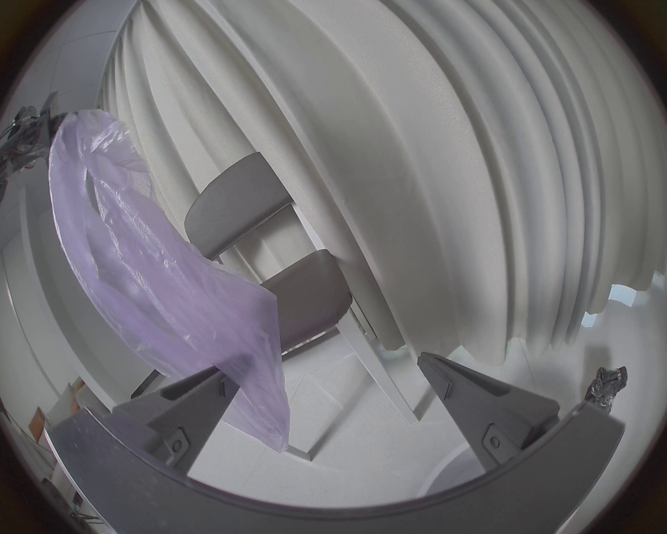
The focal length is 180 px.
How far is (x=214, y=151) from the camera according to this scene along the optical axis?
466 mm

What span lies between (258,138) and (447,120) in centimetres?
39.7

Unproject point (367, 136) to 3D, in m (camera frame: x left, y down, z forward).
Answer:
(-0.058, -0.222, 0.260)

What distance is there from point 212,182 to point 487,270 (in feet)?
2.447

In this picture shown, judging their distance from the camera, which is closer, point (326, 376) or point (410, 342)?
point (410, 342)

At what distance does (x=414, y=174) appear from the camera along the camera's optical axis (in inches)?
11.46

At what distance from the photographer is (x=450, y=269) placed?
351 mm

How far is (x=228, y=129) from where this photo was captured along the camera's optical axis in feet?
1.487

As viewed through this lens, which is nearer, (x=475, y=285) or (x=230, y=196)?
(x=475, y=285)

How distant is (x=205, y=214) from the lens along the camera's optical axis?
48.6 centimetres

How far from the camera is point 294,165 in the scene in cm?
36.6

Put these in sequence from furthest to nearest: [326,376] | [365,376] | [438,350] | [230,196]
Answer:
[326,376] → [365,376] → [230,196] → [438,350]

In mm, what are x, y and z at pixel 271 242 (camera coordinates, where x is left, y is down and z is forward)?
(207, -86, 582)

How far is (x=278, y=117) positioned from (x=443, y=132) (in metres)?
0.352

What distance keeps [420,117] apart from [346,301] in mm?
294

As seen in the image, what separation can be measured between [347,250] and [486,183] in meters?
0.306

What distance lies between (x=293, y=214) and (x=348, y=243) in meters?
0.249

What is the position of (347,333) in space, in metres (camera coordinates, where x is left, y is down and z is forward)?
(-0.019, 0.088, 0.233)

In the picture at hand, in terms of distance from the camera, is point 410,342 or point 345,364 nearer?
point 410,342

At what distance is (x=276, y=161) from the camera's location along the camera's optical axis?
37.4 cm

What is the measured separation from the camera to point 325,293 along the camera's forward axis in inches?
9.06

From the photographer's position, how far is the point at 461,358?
0.429 metres

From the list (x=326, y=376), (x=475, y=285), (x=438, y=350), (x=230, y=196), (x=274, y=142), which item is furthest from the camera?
(x=326, y=376)
